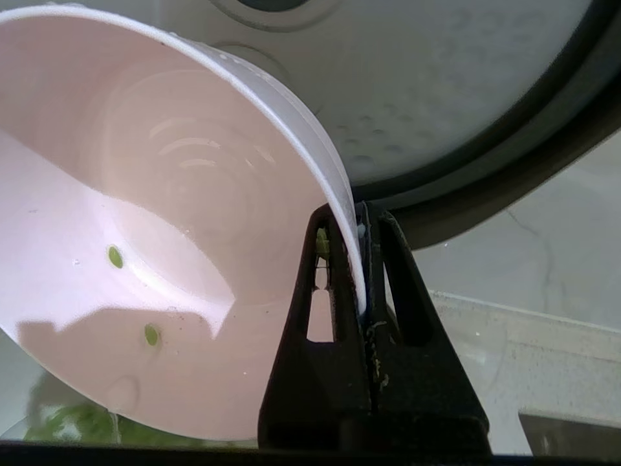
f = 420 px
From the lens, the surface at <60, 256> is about 179 mm away.
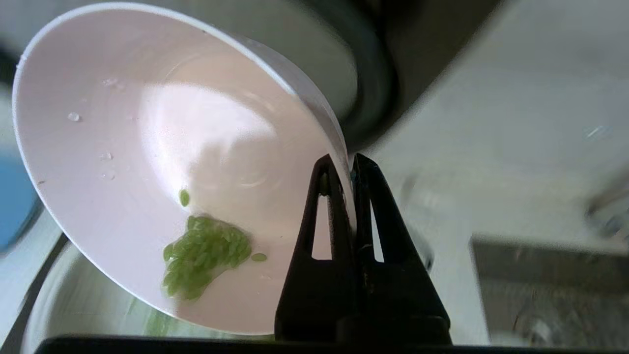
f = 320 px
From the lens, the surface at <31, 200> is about 477 mm away.
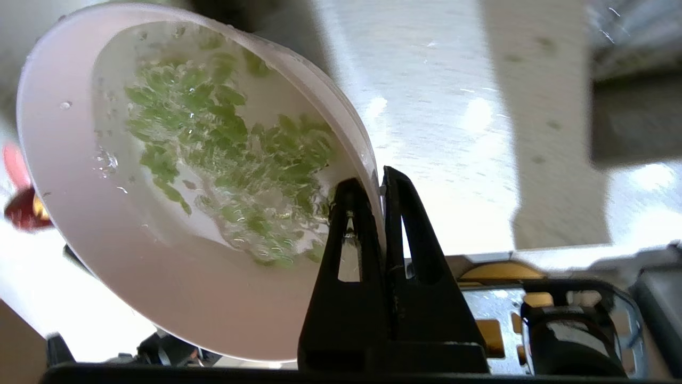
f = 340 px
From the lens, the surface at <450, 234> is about 384 mm away.
